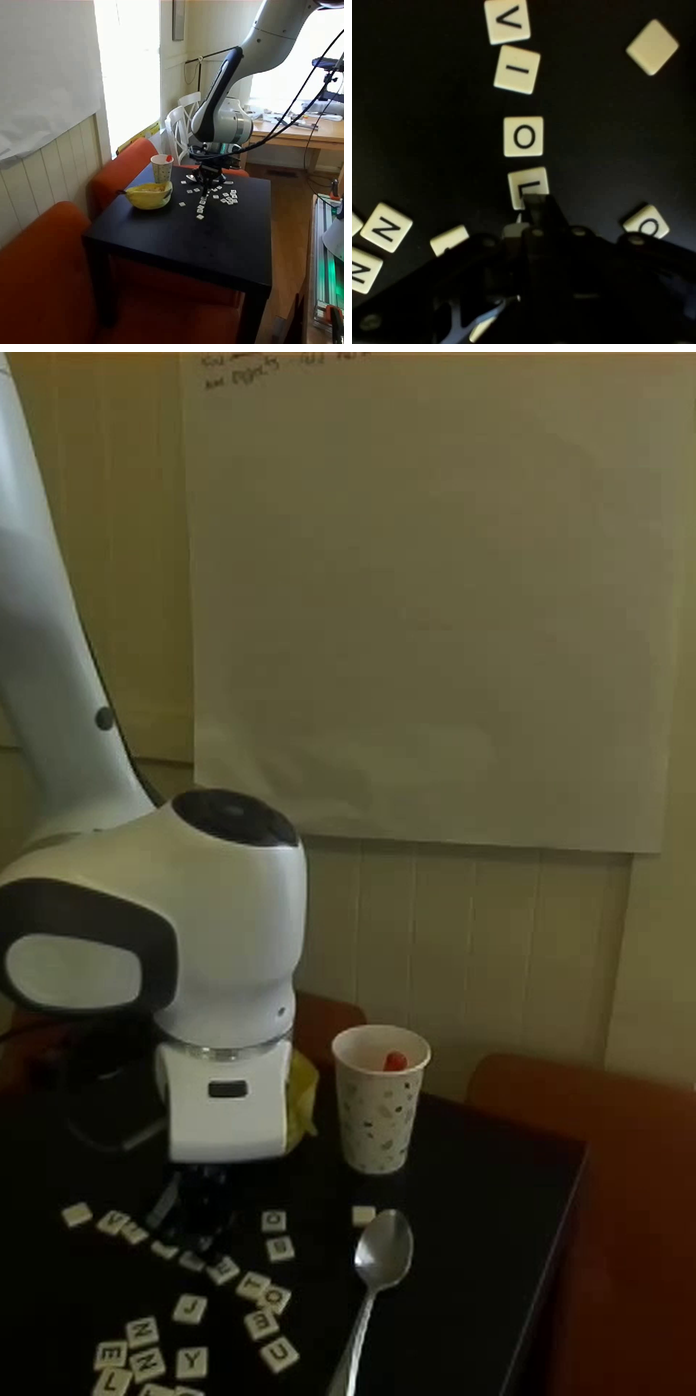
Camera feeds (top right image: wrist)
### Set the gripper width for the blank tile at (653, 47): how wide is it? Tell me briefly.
Something like 2.1 cm.

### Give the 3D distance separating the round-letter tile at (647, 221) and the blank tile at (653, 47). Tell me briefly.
Estimated: 8.6 cm.

